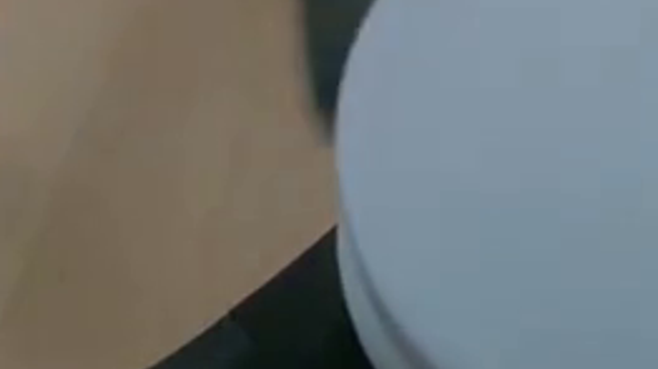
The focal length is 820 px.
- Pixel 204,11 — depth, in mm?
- around 295mm
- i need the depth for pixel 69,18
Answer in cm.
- around 28.9cm
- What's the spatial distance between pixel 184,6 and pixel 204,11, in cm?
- around 0.7cm
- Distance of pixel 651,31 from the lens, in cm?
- around 6.1cm
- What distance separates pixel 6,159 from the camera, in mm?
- around 265mm
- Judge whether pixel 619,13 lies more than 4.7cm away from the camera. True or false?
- true
